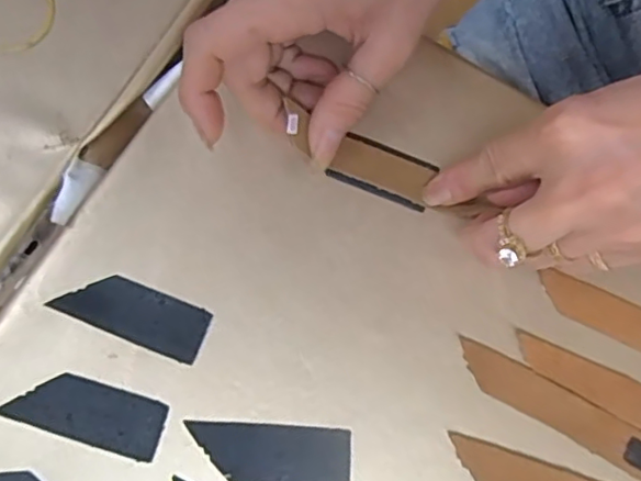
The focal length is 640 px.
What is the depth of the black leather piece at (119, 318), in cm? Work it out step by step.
Opposite edges: (50, 300), (195, 359)
True size ≈ 6.6 cm
Apparent size = √((195 − 50)² + (359 − 300)²) = 157 px
Distance = focal length × true size / apparent size = 640 × 6.6 / 157 = 26.9 cm
